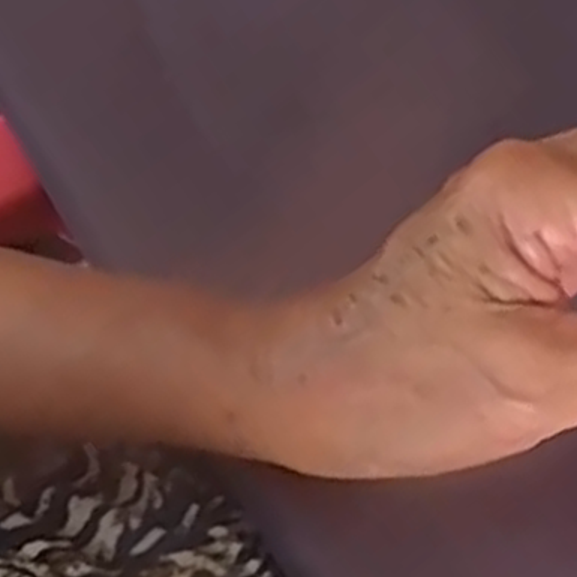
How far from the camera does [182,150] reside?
878 mm

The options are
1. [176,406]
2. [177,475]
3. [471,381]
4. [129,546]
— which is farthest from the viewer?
[177,475]

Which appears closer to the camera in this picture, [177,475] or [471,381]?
[471,381]

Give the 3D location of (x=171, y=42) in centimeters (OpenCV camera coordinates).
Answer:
(-8.9, -18.9, 82.9)

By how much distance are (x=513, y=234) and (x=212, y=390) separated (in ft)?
0.251

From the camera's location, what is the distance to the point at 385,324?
8.90 inches

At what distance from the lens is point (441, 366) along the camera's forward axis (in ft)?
0.725

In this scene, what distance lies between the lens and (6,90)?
0.820m

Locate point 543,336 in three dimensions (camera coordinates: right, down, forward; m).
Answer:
(0.053, 0.010, 0.217)

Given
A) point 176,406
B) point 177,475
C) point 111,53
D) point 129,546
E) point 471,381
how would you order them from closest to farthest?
point 471,381
point 176,406
point 129,546
point 177,475
point 111,53

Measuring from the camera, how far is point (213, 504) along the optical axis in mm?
334

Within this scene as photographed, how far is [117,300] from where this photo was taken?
0.257 m

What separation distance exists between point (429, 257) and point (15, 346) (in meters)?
0.101

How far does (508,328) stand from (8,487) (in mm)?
174

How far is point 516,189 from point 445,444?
0.056 m

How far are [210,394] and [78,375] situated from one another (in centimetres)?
3.4

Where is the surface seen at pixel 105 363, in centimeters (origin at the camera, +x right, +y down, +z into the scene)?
(-4.2, 1.7, 25.3)

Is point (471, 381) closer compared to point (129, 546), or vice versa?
point (471, 381)

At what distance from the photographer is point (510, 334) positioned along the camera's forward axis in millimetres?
218

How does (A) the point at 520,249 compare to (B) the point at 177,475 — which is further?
(B) the point at 177,475

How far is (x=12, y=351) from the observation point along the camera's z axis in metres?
0.258

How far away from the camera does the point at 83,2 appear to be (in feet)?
2.567
